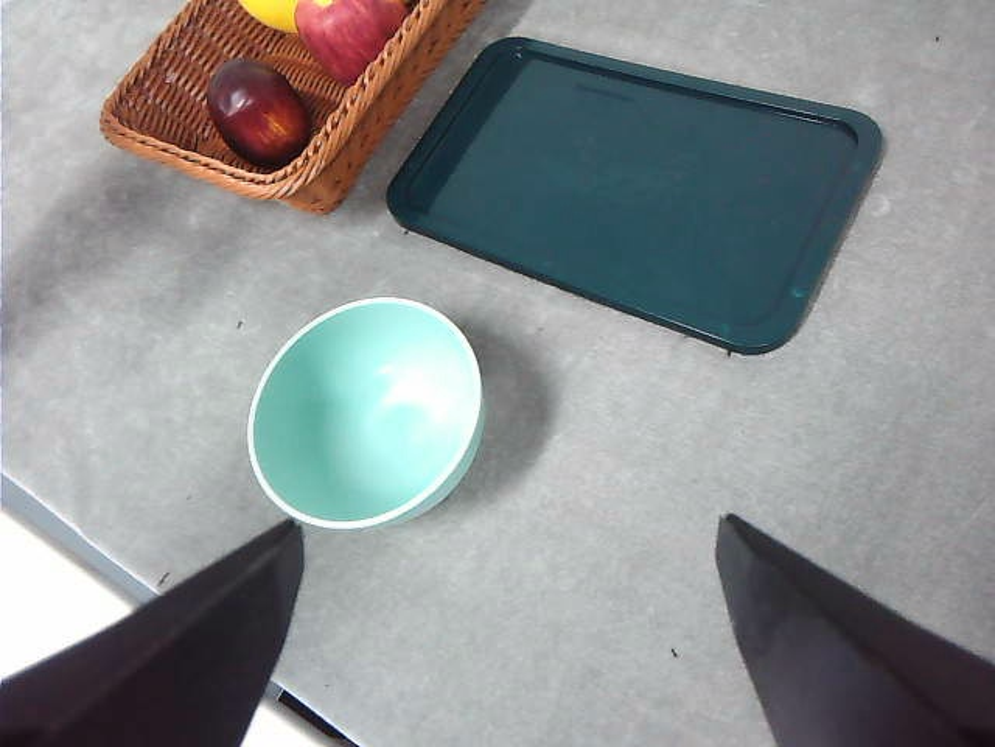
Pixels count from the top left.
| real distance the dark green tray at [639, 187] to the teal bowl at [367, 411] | 20.8 centimetres. |
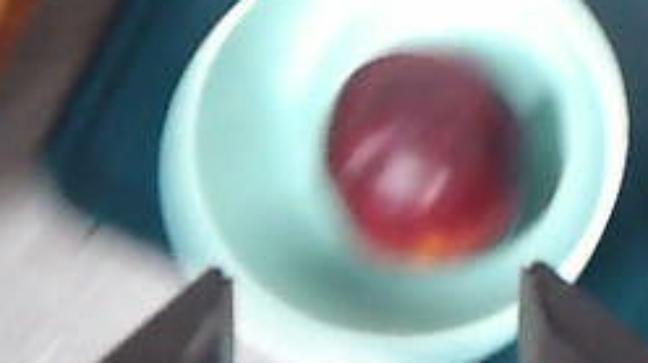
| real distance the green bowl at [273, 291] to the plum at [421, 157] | 5.4 centimetres. |
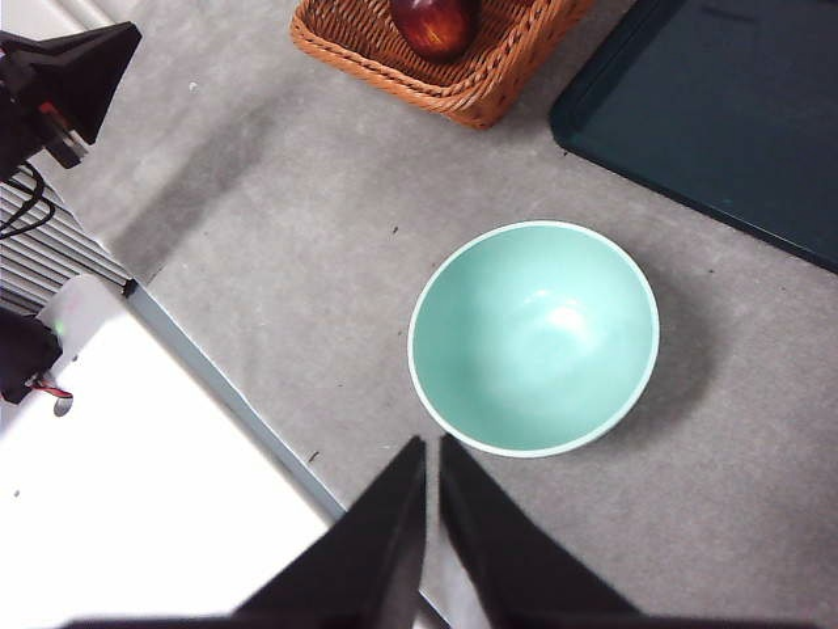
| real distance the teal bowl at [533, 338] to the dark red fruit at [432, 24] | 22.5 centimetres. |
